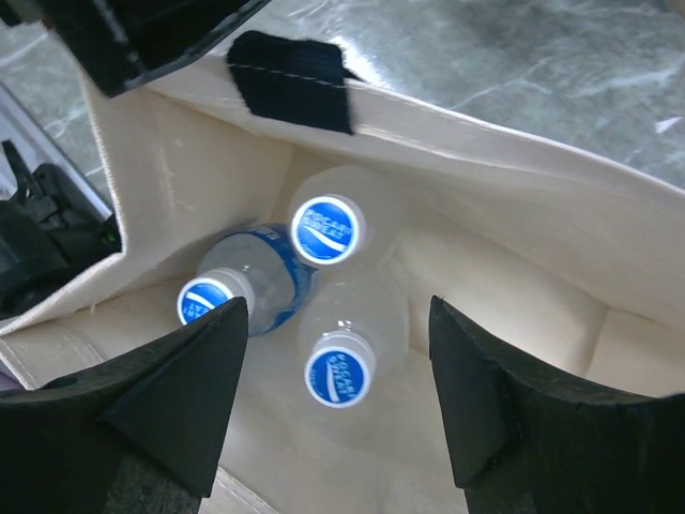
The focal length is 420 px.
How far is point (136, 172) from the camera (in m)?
0.145
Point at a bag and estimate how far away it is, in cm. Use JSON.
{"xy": [603, 291], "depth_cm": 32.8}
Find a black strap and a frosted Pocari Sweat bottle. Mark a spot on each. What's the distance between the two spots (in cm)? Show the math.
Black strap: at (289, 80), depth: about 12.7 cm
Frosted Pocari Sweat bottle: at (253, 265), depth: about 22.1 cm
Difference in the image plane: about 6.7 cm
Depth difference = 22.1 - 12.7 = 9.4 cm
Straight-line distance = sqrt(difference in the image plane^2 + depth difference^2) = sqrt(6.7^2 + 9.4^2) = 11.5 cm
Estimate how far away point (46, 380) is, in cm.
15.6
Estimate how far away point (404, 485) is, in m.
0.227
